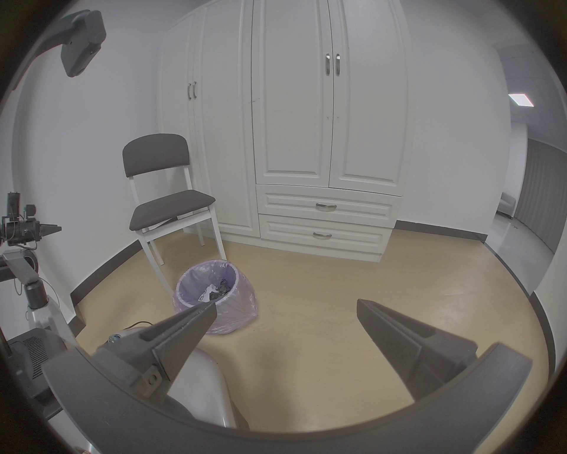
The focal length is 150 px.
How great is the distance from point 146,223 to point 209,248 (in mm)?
620

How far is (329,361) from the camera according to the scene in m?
0.427

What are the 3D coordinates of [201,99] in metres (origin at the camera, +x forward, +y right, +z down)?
(0.663, -0.478, -0.750)

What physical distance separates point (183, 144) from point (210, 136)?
173mm

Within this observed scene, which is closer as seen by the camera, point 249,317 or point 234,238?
point 249,317

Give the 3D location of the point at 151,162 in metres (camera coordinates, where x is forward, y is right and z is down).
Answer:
(0.642, -0.727, -0.359)

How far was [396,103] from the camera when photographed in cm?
46.9

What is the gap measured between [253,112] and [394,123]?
2.240ft

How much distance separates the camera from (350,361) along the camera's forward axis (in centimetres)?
41.6

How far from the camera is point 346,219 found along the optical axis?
0.796 metres

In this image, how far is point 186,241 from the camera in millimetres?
1121

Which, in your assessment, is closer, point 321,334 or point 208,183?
point 321,334

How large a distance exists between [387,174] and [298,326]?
2.635 ft

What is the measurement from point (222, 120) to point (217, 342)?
3.514 feet

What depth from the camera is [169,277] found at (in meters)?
0.777

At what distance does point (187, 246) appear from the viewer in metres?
1.064

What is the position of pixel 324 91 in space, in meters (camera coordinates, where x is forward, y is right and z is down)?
(0.538, 0.184, -0.614)

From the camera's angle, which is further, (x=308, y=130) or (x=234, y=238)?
(x=234, y=238)

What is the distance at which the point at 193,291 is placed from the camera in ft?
1.674

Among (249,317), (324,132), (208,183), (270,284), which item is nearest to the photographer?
(249,317)

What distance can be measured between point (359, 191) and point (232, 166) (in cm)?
70.9

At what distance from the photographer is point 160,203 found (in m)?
0.632

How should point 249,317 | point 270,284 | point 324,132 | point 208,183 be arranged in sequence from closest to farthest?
point 249,317 < point 324,132 < point 270,284 < point 208,183
